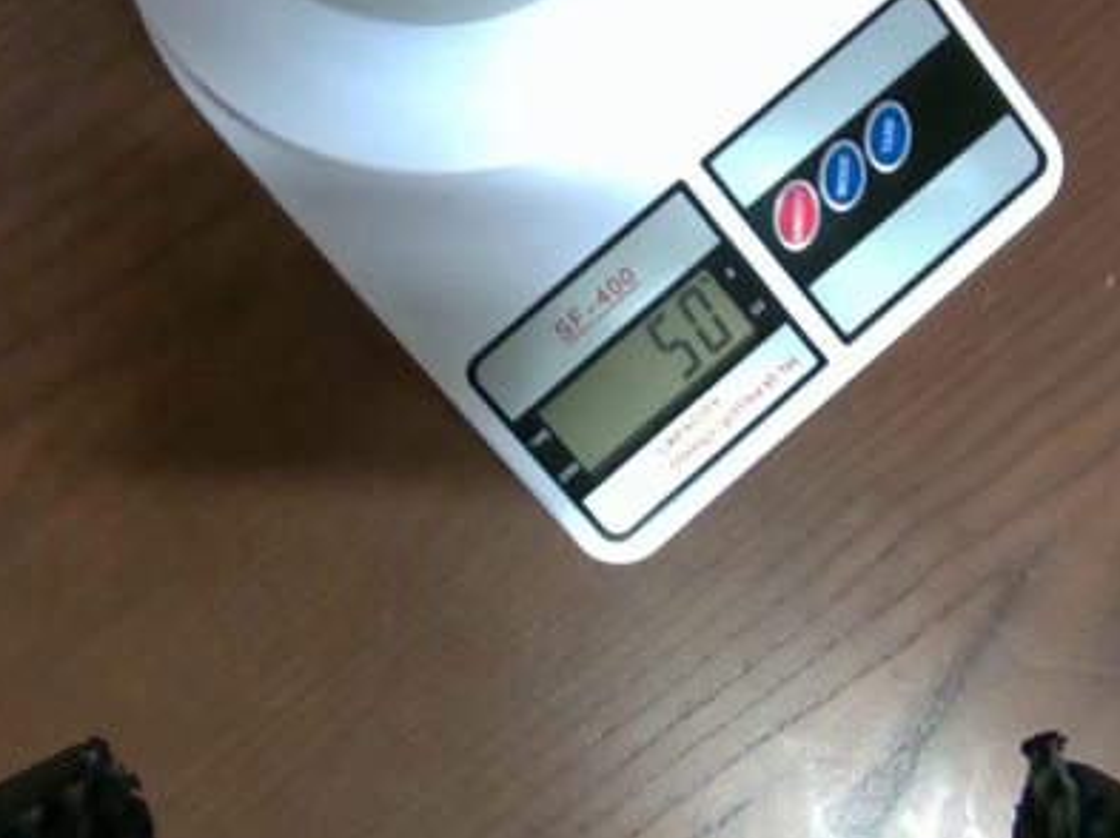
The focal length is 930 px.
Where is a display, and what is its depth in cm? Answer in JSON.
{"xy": [688, 337], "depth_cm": 21.7}
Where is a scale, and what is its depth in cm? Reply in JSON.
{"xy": [651, 180], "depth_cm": 21.3}
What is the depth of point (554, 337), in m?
0.213
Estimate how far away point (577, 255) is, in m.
0.213
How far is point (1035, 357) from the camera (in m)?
0.238
